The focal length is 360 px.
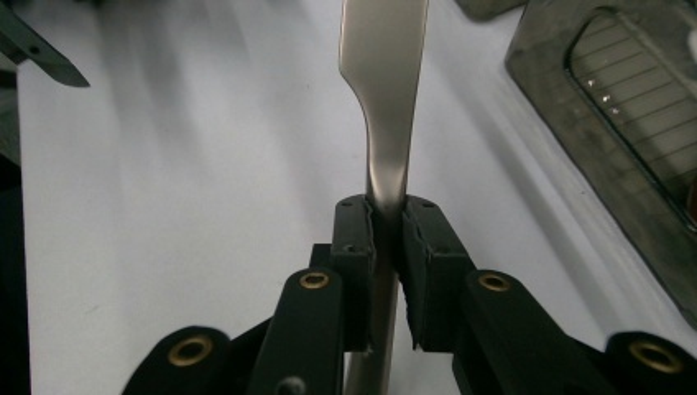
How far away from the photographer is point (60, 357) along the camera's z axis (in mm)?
156

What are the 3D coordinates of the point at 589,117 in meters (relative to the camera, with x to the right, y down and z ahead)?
(0.095, -0.031, 0.140)

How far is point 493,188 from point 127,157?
18.7 centimetres

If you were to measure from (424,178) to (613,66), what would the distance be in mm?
81

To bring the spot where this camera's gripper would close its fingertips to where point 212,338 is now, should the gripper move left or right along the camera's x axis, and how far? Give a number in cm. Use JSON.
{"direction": "left", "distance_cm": 3.0}

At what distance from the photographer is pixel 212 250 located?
6.53 inches

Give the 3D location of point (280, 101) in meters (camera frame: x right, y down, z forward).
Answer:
(-0.036, -0.052, 0.191)

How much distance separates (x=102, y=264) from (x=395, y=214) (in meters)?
0.152

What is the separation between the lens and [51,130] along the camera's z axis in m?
0.201

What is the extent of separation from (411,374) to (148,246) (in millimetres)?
132

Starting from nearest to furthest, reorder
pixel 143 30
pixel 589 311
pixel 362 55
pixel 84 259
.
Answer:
pixel 362 55
pixel 589 311
pixel 84 259
pixel 143 30

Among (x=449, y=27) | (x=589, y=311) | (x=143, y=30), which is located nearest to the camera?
(x=589, y=311)

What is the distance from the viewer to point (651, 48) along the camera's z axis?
109 mm

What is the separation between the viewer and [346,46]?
0.082 m

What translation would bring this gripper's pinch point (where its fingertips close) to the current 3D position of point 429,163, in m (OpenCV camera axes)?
(0.030, -0.022, 0.057)

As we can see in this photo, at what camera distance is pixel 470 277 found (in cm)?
6.9

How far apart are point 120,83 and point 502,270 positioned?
9.01 inches

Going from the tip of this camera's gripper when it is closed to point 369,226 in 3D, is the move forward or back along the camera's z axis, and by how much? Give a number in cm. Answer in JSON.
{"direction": "back", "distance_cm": 2.7}

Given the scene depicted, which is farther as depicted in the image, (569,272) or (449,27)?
(449,27)

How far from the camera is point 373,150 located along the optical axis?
3.63 inches

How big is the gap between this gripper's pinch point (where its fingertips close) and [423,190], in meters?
0.059

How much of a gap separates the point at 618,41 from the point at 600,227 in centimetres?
7.4

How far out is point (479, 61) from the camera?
187mm

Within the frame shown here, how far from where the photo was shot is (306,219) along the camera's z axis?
0.166 m

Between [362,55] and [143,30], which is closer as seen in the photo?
[362,55]

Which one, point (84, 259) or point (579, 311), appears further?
point (84, 259)

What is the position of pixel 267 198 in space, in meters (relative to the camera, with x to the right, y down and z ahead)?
(-0.039, 0.000, 0.172)
